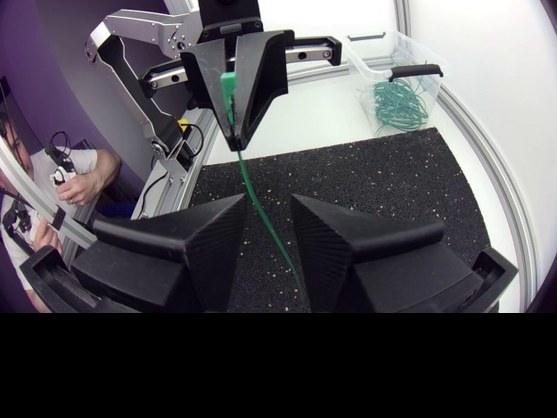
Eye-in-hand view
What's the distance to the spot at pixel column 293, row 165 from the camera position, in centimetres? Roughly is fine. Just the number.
42
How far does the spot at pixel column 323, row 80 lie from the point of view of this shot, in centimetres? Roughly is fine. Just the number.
66
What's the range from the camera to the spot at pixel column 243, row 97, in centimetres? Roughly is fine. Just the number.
9
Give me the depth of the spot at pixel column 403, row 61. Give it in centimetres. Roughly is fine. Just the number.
45
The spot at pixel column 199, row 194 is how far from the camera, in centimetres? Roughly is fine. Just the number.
44
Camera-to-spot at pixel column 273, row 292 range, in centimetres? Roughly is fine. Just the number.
26
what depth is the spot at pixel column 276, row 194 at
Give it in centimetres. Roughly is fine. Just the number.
38
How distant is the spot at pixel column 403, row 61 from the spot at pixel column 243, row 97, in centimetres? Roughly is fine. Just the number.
57
